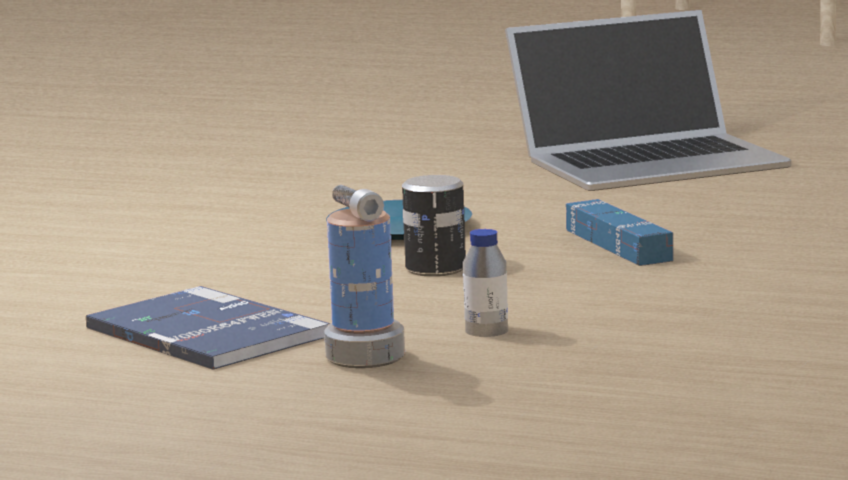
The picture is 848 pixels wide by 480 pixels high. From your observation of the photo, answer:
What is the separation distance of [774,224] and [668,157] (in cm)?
37.5

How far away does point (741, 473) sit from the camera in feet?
6.806

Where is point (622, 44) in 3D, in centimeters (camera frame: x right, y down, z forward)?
(29.5, -29.1, 343.8)

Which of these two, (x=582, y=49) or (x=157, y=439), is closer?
(x=157, y=439)

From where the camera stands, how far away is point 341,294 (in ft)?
7.923

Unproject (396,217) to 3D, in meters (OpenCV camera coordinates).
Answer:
(-0.036, -0.030, 3.049)

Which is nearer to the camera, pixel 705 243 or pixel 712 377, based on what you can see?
pixel 712 377

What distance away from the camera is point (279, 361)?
2457 mm

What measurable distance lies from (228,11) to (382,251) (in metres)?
2.592

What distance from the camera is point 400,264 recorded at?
2829 mm

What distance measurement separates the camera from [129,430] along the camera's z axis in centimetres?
225.4

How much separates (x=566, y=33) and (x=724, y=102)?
44.1 cm

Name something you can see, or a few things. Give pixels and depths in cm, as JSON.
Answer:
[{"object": "can", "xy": [365, 347], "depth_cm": 241.3}, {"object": "bolt", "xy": [359, 202], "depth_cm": 237.6}]

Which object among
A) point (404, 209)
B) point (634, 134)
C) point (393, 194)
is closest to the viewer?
point (404, 209)

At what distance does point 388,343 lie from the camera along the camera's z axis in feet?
7.942

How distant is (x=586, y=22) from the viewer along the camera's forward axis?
3429 millimetres

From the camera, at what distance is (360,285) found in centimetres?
240.5

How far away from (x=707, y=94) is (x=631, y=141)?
5.85 inches
